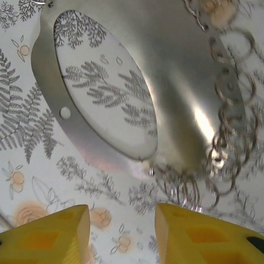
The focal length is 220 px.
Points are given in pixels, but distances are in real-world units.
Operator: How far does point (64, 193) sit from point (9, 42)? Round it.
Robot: 5 in
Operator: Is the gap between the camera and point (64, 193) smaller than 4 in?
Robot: no
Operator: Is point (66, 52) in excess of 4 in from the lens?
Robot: yes
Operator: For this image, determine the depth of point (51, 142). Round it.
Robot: 7 in
